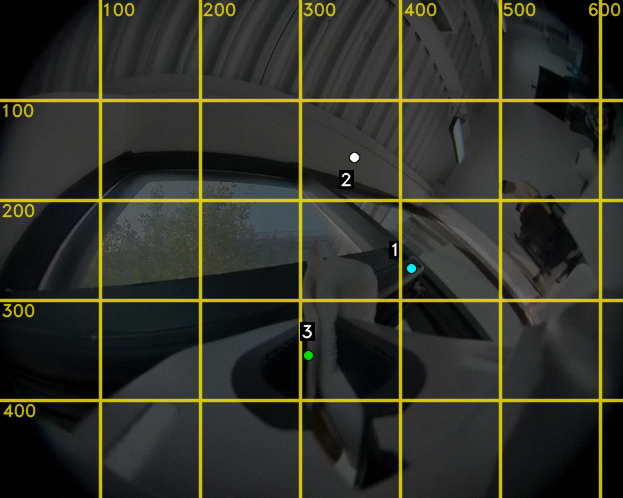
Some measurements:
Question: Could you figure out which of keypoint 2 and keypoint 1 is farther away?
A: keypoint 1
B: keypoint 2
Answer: B

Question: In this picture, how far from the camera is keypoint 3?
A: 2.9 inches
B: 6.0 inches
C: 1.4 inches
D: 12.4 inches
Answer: A

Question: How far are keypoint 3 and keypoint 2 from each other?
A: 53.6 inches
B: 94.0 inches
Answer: A

